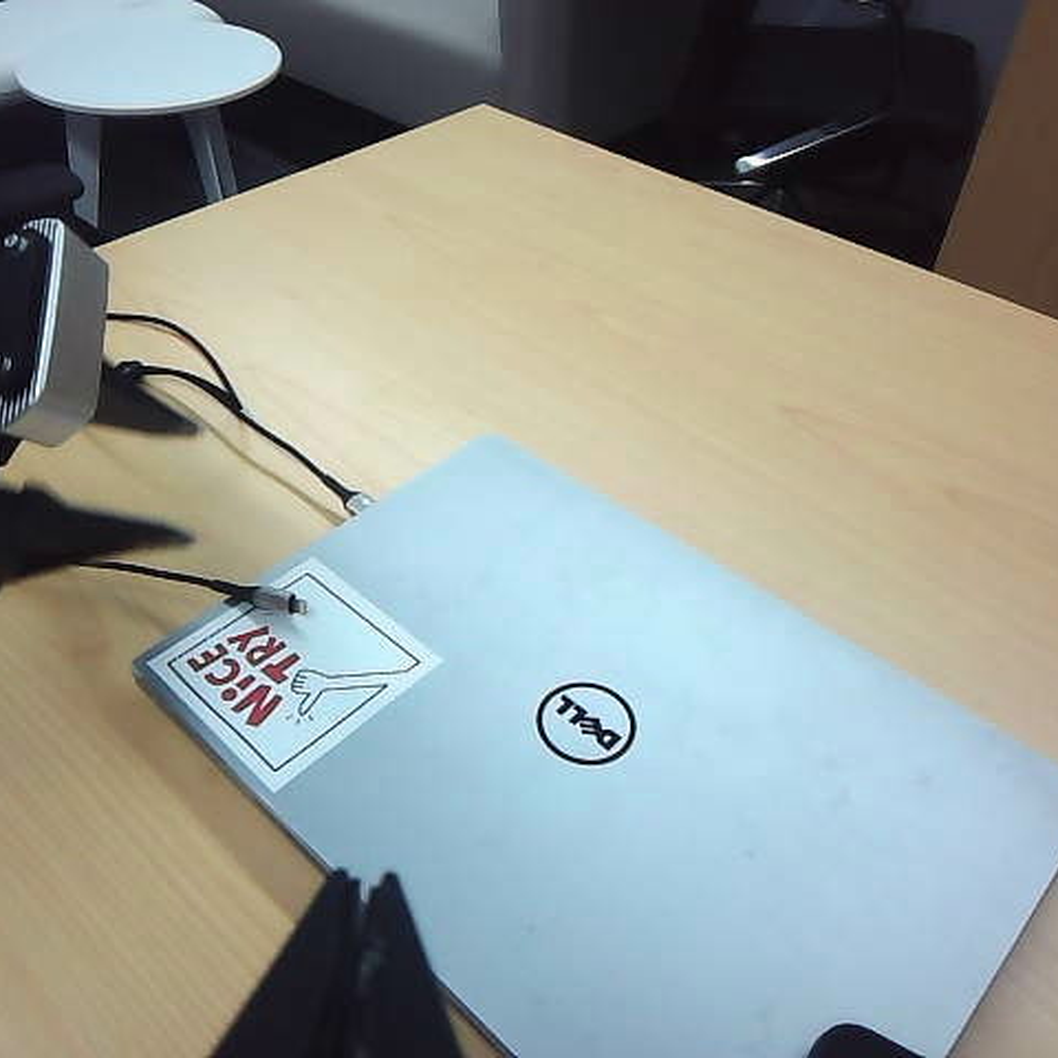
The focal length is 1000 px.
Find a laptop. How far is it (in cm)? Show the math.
Pixel: (677, 825)
Edge pixels: (292, 615), (968, 1017)
Apparent size = sqrt((968 - 292)**2 + (1017 - 615)**2) = 786 px
Actual size ~ 29.4 cm
Depth = focal length * actual size / apparent size = 1000 * 29.4 / 786 = 37.4 cm
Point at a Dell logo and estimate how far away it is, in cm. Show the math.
Pixel: (585, 717)
Edge pixels: (536, 724), (633, 724)
Apparent size = 633 - 536 = 97 px
Actual size ~ 3.9 cm
Depth = focal length * actual size / apparent size = 1000 * 3.9 / 97 = 40.2 cm
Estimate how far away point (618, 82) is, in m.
2.20
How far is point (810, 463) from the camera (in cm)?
56.3
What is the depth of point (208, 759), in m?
0.42
